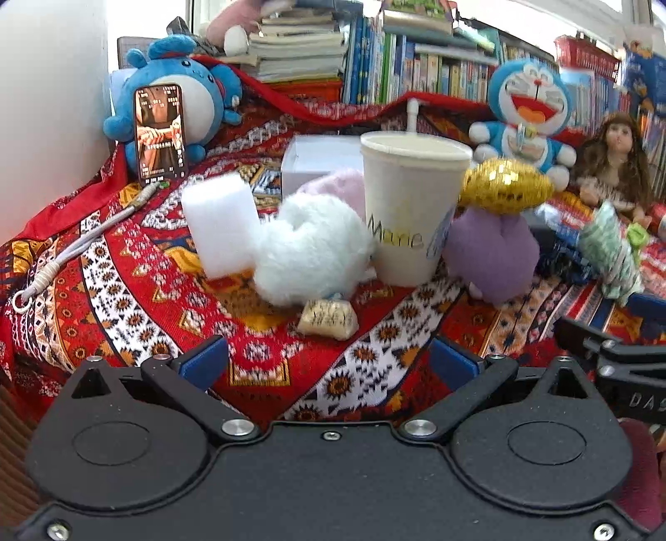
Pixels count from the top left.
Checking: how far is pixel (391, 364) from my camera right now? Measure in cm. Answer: 15.6
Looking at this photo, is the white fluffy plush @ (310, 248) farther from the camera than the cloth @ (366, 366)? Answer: yes
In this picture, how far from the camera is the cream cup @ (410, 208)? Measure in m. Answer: 0.181
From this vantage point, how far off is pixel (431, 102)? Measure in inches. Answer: 21.5
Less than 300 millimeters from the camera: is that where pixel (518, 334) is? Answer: yes
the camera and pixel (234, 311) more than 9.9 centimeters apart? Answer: yes
